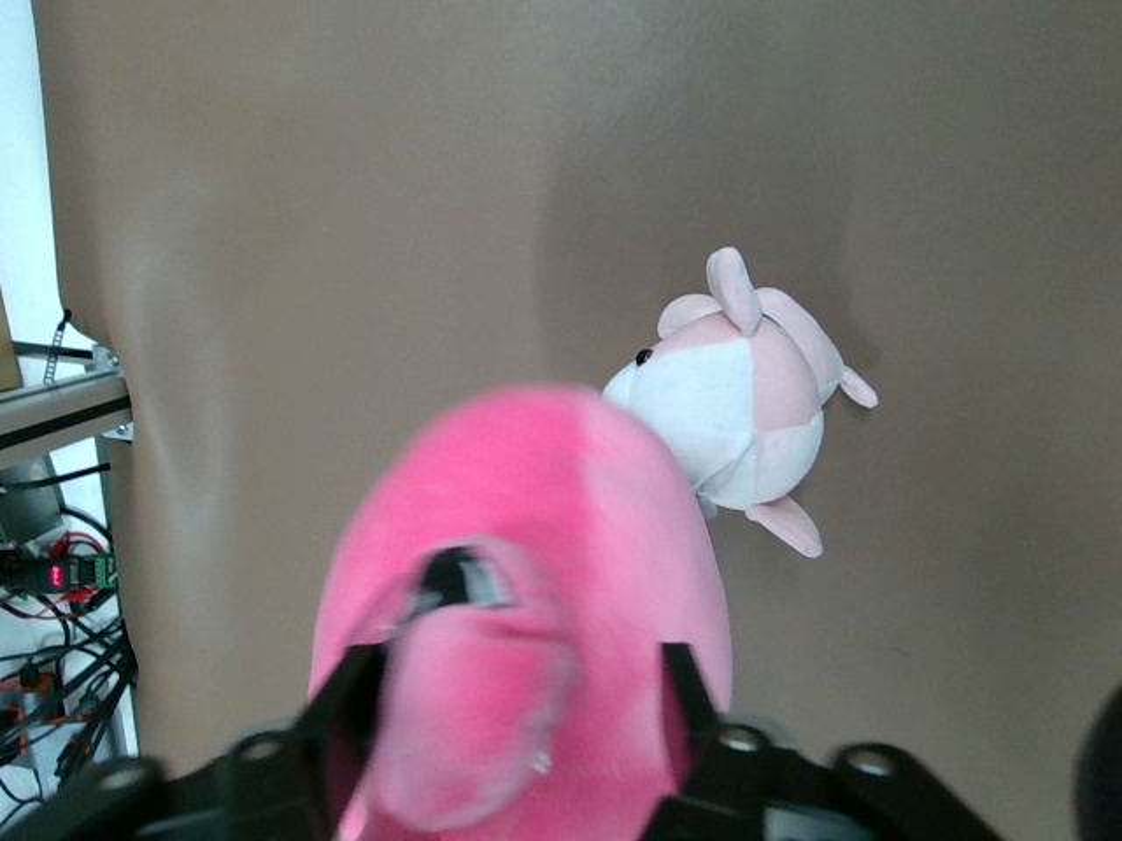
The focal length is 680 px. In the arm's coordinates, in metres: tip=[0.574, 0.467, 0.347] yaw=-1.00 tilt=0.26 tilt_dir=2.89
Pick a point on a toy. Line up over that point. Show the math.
Toy: at (596, 508)
Going straight down, the gripper lands at: (520, 670)
Offset right in the image ≈ 0.013 m
Offset up in the image ≈ 0.026 m
Image right, in the arm's axes = (cos(yaw), sin(yaw)) = (cos(-1.00), sin(-1.00)) = (0.540, -0.841)
Image up, in the arm's axes = (-sin(yaw), cos(yaw)) = (0.841, 0.540)
Move = offset right × image right + offset up × image up = 0.013 × (0.540, -0.841) + 0.026 × (0.841, 0.540) = (0.029, 0.003) m
Target = tip + move = (0.574, 0.467) + (0.029, 0.003) = (0.603, 0.470) m
Distance to move = √(0.029² + 0.003²) = 0.029 m
Lined up to begin with (within 0.02 m)? 0.029 ≥ 0.02, so no
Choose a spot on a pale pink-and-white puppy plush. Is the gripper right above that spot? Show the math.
Pale pink-and-white puppy plush: at (737, 395)
Going straight down, the gripper lands at: (520, 670)
Offset right in the image ≈ 0.061 m
Offset up in the image ≈ 0.021 m
Image right, in the arm's axes = (cos(yaw), sin(yaw)) = (cos(-1.00), sin(-1.00)) = (0.540, -0.841)
Image up, in the arm's axes = (-sin(yaw), cos(yaw)) = (0.841, 0.540)
Move = offset right × image right + offset up × image up = 0.061 × (0.540, -0.841) + 0.021 × (0.841, 0.540) = (0.051, -0.040) m
Target = tip + move = (0.574, 0.467) + (0.051, -0.040) = (0.625, 0.427) m
Distance to move = √(0.051² + (-0.040)²) = 0.065 m
Lined up (within 0.02 m)? 0.065 ≥ 0.02, so no
